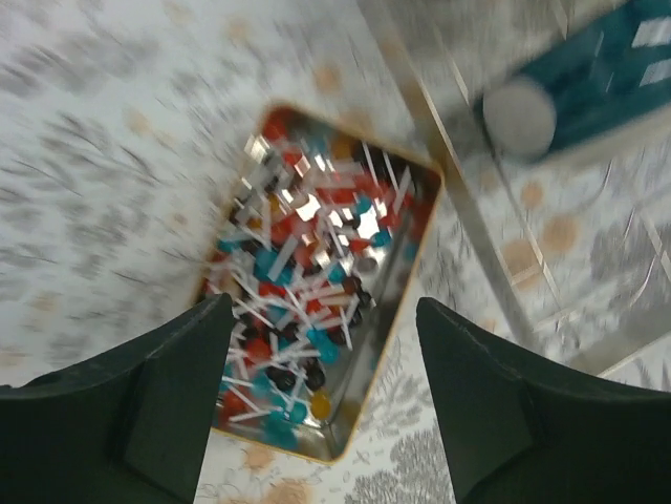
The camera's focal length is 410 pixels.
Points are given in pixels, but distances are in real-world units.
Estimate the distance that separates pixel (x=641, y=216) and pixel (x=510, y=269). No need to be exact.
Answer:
They're about 12 cm apart.
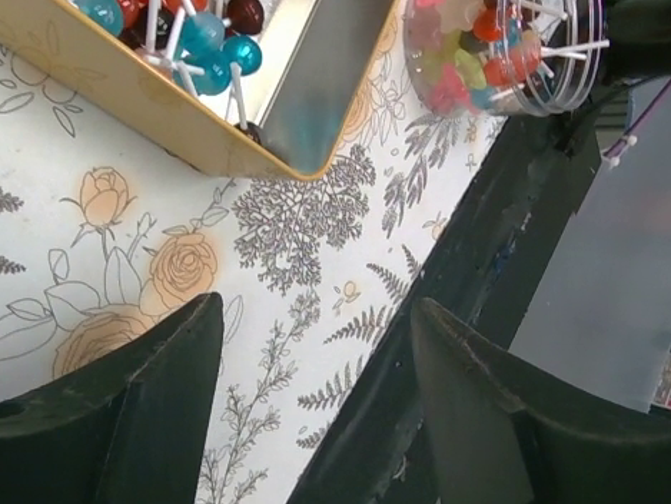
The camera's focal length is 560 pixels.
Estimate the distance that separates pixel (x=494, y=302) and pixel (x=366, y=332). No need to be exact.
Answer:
They're about 13 cm apart.
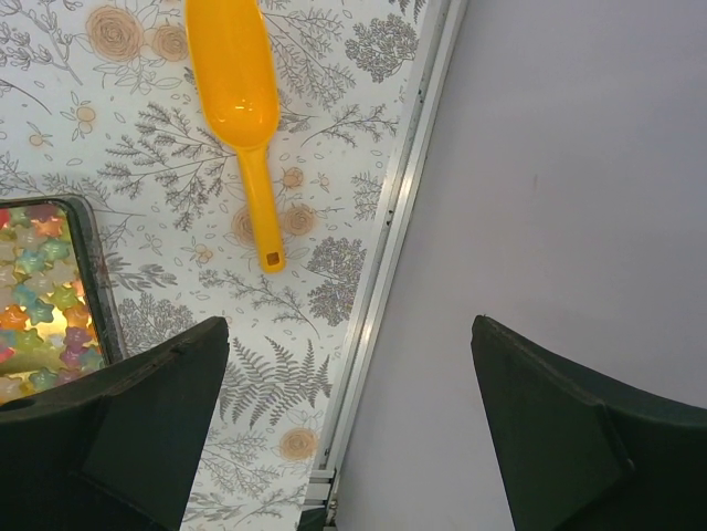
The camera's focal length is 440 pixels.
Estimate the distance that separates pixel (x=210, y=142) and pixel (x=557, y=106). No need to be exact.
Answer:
They're about 27 cm apart.
